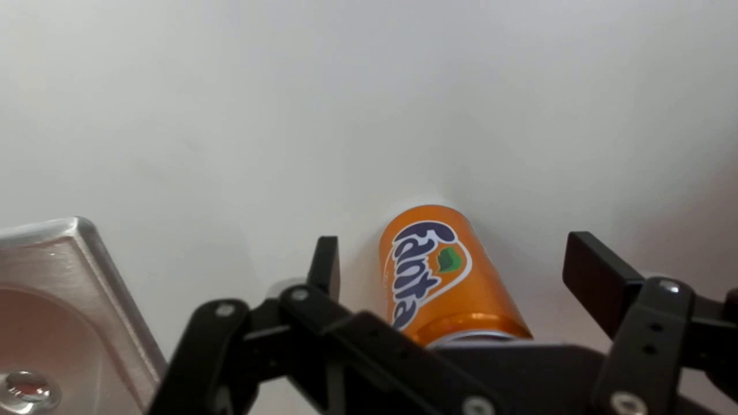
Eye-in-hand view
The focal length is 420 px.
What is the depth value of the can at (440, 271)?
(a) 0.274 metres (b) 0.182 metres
(b)
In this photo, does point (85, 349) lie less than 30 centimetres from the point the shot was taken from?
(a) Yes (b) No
(b)
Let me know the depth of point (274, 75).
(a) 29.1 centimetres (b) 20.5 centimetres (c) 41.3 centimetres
(b)
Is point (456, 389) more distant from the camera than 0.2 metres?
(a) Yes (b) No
(b)
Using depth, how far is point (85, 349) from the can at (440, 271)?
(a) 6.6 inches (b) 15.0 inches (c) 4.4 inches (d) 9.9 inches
(b)
